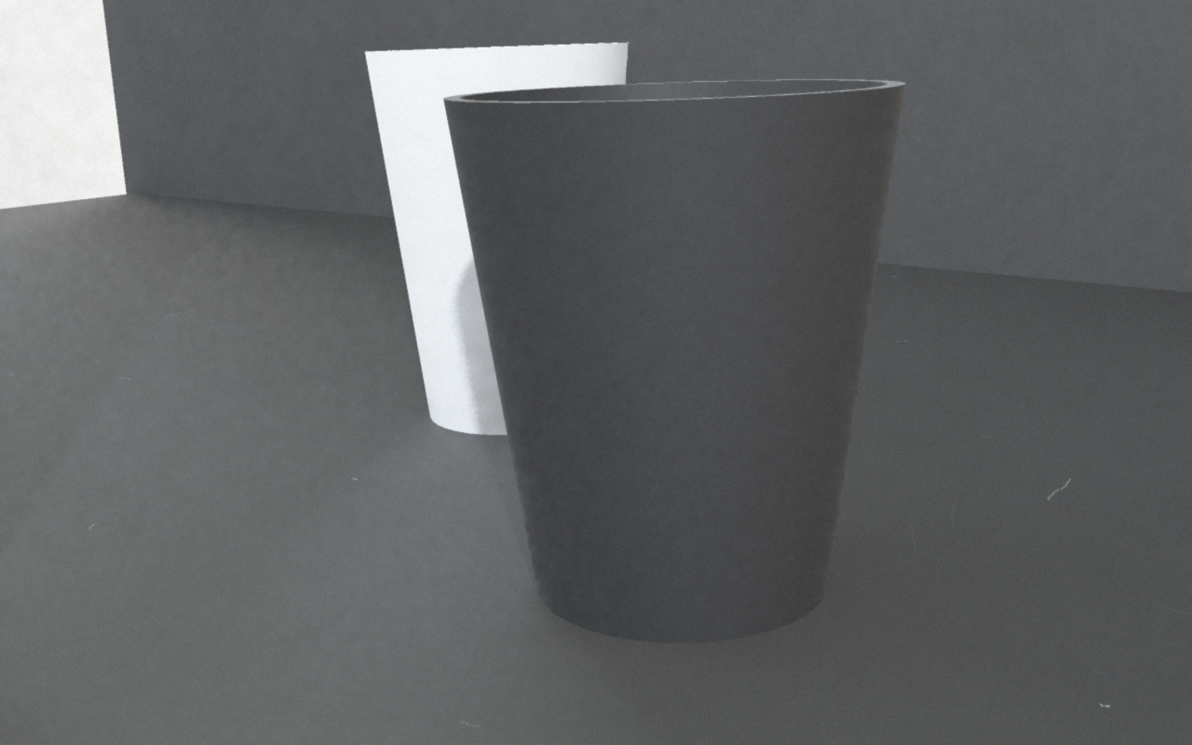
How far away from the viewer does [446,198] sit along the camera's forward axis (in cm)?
33.2

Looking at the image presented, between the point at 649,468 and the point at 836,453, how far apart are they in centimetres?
3.7

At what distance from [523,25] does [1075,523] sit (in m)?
0.506

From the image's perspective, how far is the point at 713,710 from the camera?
0.669 feet

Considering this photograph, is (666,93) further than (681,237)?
Yes

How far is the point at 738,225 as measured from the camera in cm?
20.0

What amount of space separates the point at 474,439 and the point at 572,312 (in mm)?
145

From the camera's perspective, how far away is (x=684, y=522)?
8.58 inches

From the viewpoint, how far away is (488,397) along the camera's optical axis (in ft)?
1.143

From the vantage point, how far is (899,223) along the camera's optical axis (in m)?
0.583

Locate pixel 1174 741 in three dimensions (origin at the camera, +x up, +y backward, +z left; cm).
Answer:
(-5.4, -19.0, -8.5)

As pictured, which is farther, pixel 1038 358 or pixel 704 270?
pixel 1038 358

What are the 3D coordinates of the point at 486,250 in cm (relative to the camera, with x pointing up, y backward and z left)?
(2.1, -22.1, 1.9)

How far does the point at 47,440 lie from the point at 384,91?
137mm

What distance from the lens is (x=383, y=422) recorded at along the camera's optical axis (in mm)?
368

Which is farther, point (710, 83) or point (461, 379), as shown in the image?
point (461, 379)

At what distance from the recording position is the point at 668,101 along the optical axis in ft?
0.630

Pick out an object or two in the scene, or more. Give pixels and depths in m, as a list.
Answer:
- cup [678, 334]: 0.206 m
